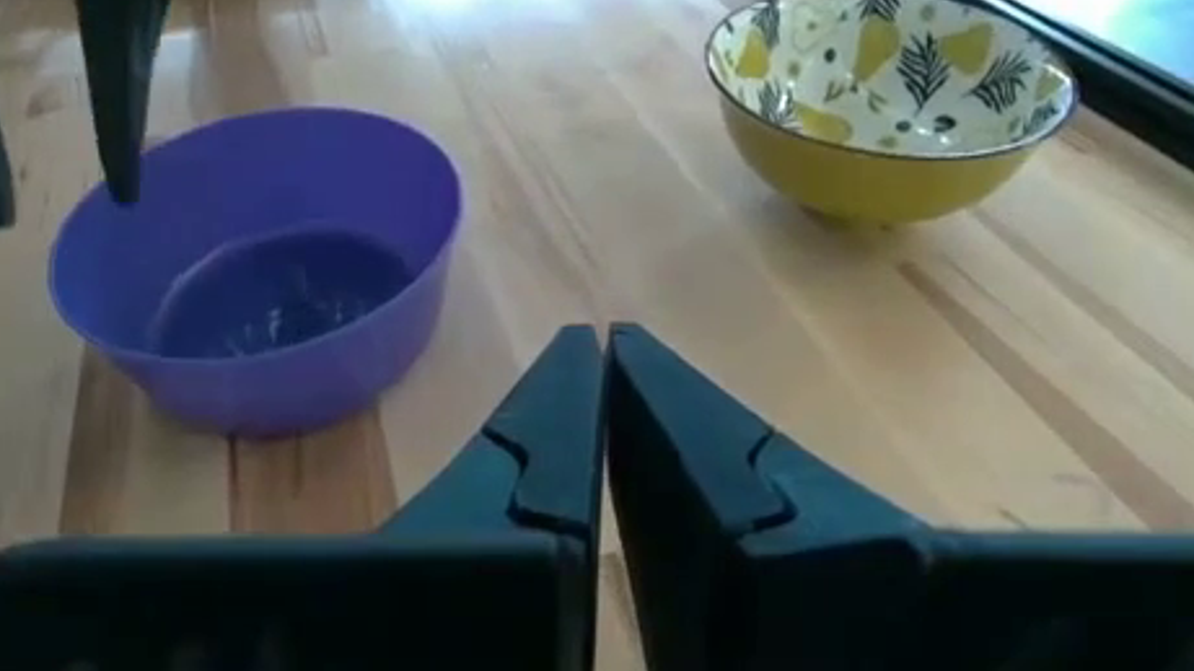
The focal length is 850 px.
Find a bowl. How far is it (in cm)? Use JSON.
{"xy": [894, 94], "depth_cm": 33.6}
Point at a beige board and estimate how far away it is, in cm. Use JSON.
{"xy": [1050, 356], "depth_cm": 25.6}
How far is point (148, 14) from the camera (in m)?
0.23
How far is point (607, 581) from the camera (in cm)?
20.6
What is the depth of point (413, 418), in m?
0.25
